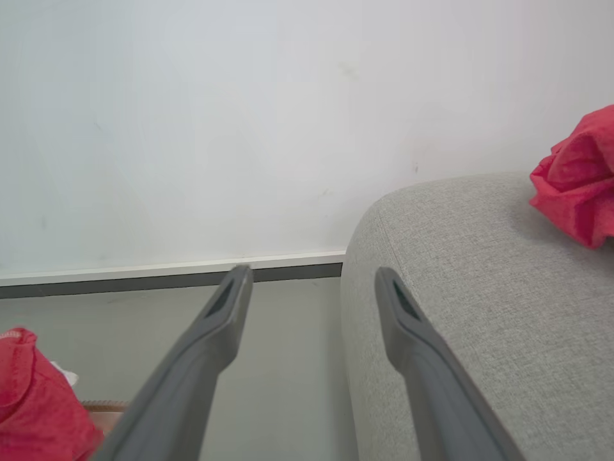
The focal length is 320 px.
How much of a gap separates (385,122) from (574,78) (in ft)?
1.08

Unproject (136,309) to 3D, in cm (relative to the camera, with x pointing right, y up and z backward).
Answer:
(-38.4, -17.7, -69.1)

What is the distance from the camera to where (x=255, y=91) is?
52.7 cm

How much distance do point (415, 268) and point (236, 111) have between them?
42.4 centimetres

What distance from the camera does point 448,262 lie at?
24.1 centimetres

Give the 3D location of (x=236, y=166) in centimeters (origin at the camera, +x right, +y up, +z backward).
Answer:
(-13.2, 11.7, -59.3)

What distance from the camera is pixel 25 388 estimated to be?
9.88 inches

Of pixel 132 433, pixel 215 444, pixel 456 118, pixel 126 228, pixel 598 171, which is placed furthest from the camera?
pixel 126 228

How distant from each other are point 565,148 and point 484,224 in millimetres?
80

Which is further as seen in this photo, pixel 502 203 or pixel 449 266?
pixel 502 203

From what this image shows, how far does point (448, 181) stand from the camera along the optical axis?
0.36 meters

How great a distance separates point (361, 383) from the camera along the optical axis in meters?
0.27

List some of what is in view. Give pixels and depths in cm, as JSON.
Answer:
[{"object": "dark skirting", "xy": [100, 284], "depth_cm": 73.0}]

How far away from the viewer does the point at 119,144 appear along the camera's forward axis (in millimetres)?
566

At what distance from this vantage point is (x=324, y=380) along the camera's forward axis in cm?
51.6

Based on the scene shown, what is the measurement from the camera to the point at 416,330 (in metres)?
0.08

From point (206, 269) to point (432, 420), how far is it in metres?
0.69

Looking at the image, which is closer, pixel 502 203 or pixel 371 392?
pixel 371 392
